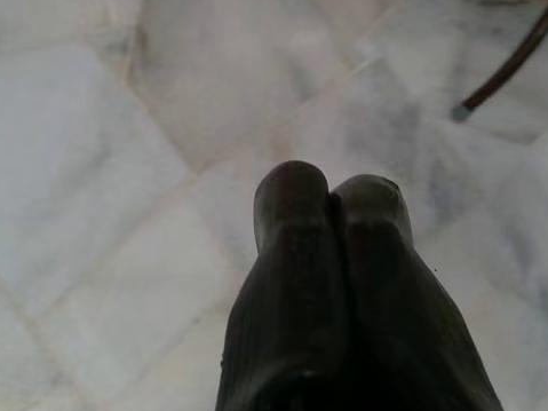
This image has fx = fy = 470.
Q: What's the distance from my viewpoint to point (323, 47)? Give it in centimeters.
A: approximately 70 centimeters
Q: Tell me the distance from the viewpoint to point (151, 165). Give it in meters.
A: approximately 0.65 meters
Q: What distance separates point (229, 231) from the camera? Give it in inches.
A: approximately 26 inches
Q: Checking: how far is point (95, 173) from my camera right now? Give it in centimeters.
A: approximately 65 centimeters
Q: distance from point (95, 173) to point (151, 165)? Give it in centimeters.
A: approximately 8 centimeters
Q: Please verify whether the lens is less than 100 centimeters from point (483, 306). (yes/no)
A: yes
